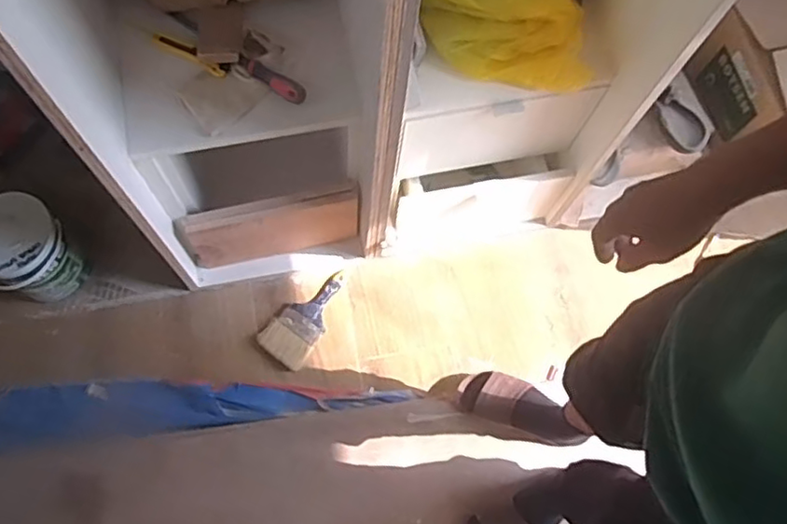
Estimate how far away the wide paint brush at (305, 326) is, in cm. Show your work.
Edge pixels: (344, 270), (267, 353)
Actual size parallel to the image plane ≈ 24.4 cm
Size in the image = sqrt((344 - 267)^2 + (353 - 270)^2) = 113 px
Focal length ≈ 630 px
Distance = focal length * actual size / size in the image = 630 * 24.4 / 113 = 136.0 cm
